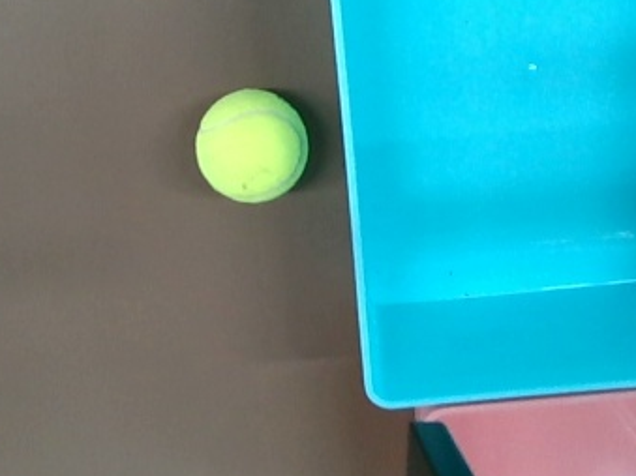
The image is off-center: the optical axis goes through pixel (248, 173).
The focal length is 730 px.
Hey, could you tell me where the tennis ball sits relative to the gripper camera? Give me x, y, z in meters, with the axes defined as x right, y up, z backward.

(0.001, 0.017, -0.418)

